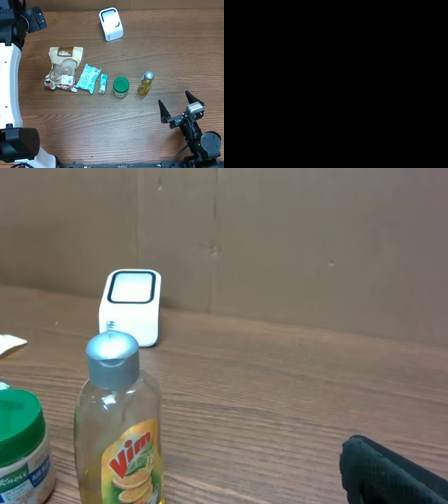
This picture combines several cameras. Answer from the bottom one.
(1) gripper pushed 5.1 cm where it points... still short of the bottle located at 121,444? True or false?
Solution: True.
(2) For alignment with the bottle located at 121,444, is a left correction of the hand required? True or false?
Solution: True.
